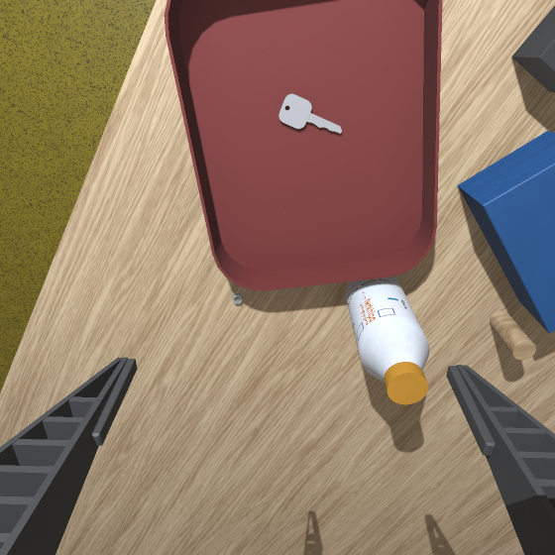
What's the depth to the key at x=302, y=114? In millimeters, please.
379 millimetres
What's the depth to the bottle at x=388, y=337? In millimeters, please.
357 millimetres
What's the depth to the spot at x=165, y=313? In millimeters, please.
476 millimetres
What's the depth to the tray at x=311, y=173? In millimeters, please.
405 millimetres
What's the depth to the cylinder at x=512, y=335? In millimeters, please.
432 millimetres
What's the depth to the box at x=521, y=221? In millimeters, please.
362 millimetres
Quick check: how far is the box at x=521, y=221 from the bottle at x=388, y=337? In millimeters, please.
141 millimetres
